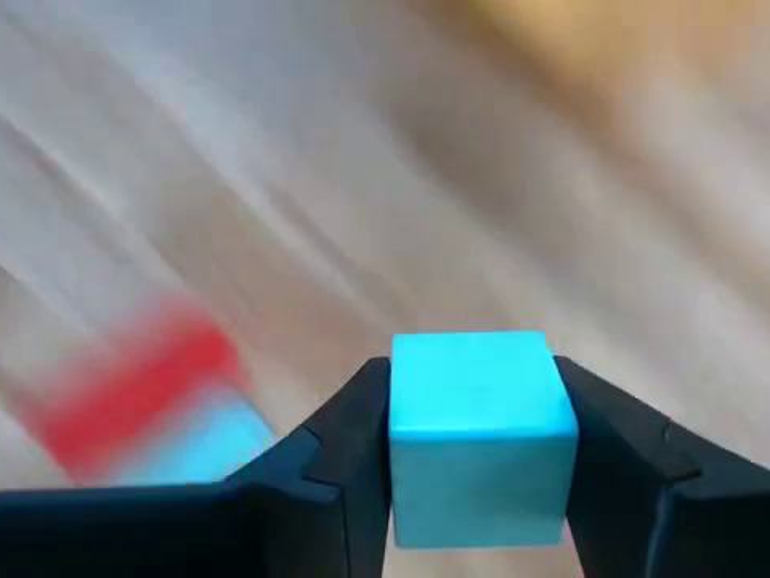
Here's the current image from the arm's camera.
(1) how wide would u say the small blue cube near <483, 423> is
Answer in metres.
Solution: around 0.030 meters
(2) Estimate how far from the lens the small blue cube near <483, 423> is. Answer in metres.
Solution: around 0.082 meters
